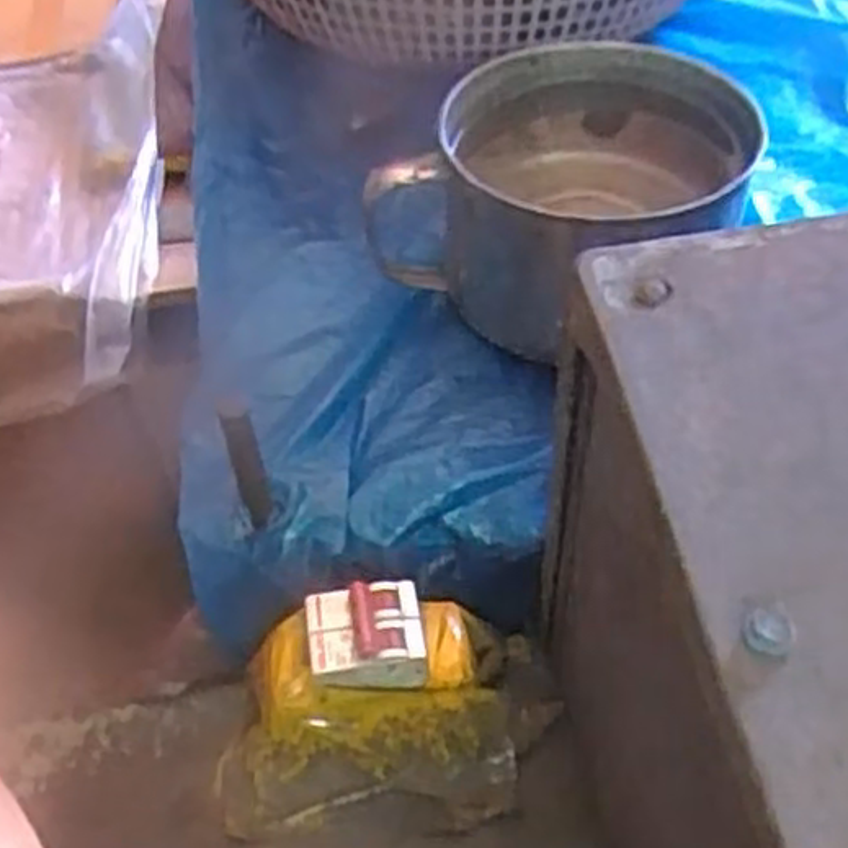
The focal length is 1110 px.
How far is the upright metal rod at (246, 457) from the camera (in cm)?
42.9
